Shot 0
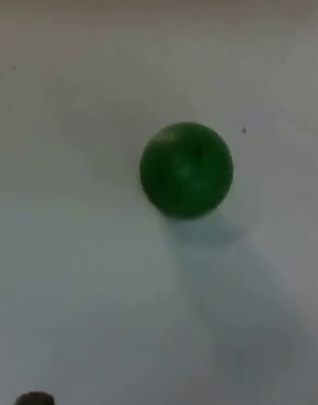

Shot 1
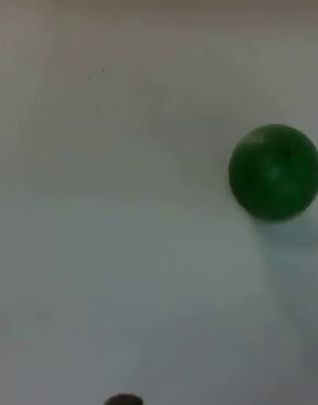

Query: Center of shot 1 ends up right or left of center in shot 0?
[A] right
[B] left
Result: B
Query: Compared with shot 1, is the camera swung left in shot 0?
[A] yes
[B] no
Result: B
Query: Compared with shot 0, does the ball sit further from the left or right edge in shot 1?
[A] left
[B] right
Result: A
